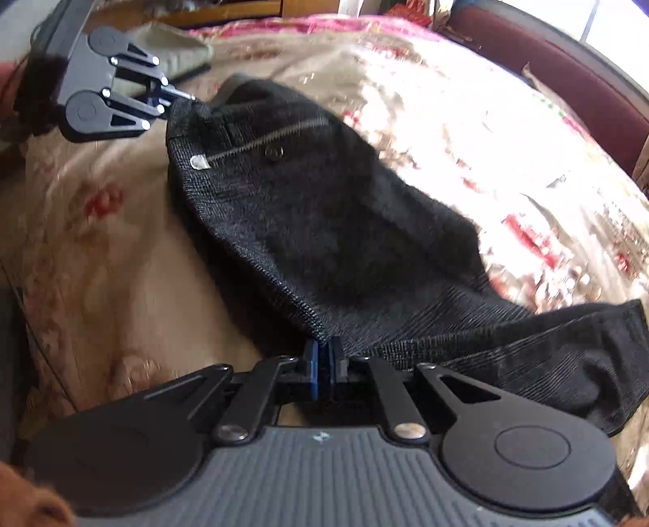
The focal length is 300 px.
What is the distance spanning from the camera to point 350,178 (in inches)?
9.04

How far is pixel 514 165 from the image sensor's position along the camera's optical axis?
386 millimetres

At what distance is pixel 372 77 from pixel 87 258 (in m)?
0.50

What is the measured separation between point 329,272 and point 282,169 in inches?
3.76

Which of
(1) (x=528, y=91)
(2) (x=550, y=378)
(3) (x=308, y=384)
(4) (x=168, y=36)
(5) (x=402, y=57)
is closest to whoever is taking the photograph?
(3) (x=308, y=384)

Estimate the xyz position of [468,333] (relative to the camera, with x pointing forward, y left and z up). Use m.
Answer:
(0.157, -0.087, -0.036)

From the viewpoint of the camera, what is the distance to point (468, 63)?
0.74 m

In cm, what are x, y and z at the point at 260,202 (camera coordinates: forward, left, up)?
(19.4, 3.7, 4.4)

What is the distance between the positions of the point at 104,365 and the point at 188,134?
0.586ft

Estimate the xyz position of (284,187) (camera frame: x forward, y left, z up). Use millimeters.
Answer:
(211, 24, 59)

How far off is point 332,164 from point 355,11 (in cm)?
233.1

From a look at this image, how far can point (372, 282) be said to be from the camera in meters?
0.18

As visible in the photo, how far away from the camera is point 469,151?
1.242 feet

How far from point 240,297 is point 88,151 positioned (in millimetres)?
302

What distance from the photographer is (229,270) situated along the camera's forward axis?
0.18 meters

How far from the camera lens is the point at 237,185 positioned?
19.5cm

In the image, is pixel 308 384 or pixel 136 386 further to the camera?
pixel 136 386

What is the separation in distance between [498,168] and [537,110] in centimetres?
55.4

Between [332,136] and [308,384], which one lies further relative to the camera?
[332,136]

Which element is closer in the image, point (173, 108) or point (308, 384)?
point (308, 384)

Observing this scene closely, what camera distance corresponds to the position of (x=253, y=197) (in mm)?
194

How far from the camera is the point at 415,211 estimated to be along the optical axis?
22.7cm

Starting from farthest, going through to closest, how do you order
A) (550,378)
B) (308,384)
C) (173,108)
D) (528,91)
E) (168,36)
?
(528,91), (168,36), (173,108), (550,378), (308,384)
